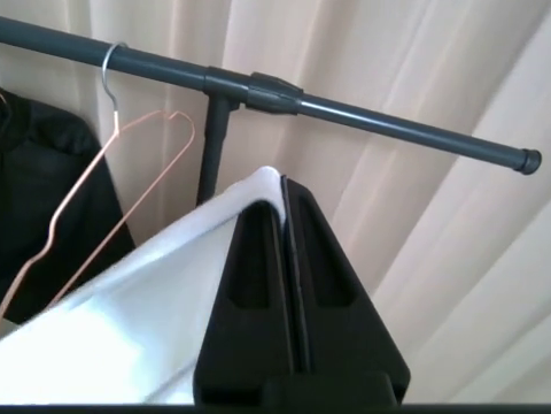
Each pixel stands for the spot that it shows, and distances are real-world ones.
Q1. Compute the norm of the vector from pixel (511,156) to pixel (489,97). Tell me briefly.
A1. Just about 211 millimetres.

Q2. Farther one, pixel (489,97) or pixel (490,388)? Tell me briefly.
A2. Pixel (490,388), I'd say.

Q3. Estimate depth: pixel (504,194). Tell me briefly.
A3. About 637 millimetres.

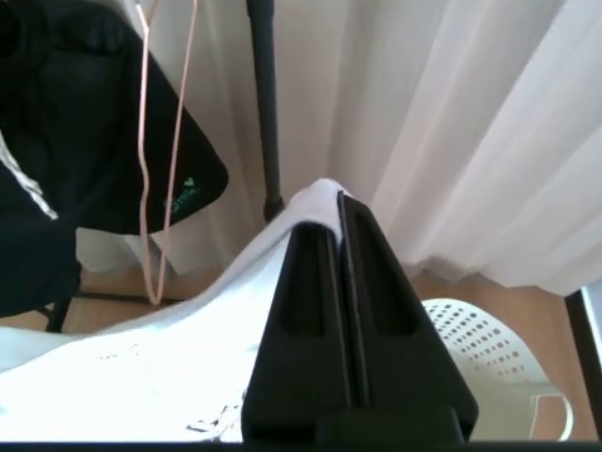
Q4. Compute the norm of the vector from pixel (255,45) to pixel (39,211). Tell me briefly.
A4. Just about 456 millimetres.

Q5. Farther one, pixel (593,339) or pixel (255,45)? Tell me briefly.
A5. Pixel (593,339), I'd say.

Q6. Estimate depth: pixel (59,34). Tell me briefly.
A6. About 475 millimetres.

